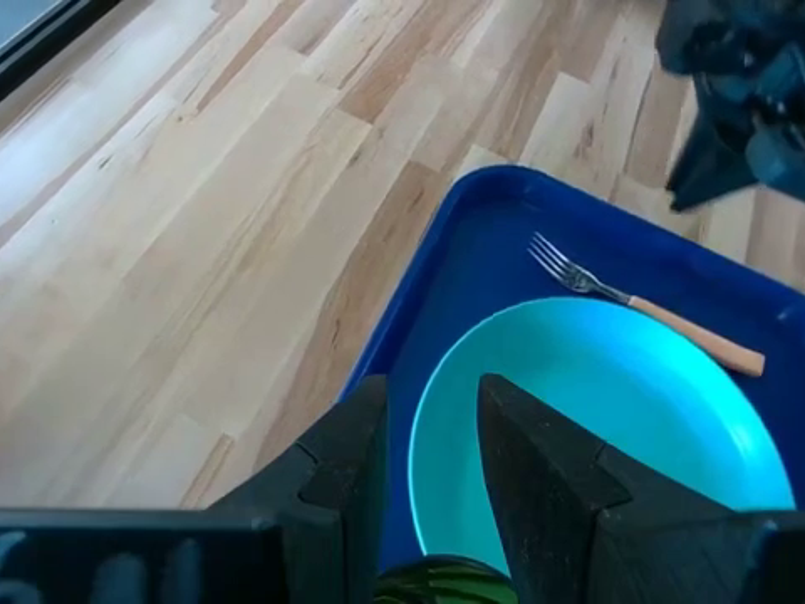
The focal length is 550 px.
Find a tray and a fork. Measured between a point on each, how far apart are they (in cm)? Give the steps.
Tray: at (473, 275), depth ≈ 44.0 cm
Fork: at (738, 358), depth ≈ 41.8 cm
Offset in the image plane ≈ 21.3 cm
Depth offset = 44.0 - 41.8 = 2.2 cm
Straight-line distance = √(offset in the image plane² + depth offset²) = √(21.3² + 2.2²) = 21.4 cm
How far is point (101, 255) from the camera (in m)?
0.402
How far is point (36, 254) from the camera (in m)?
0.395
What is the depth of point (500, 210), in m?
0.473
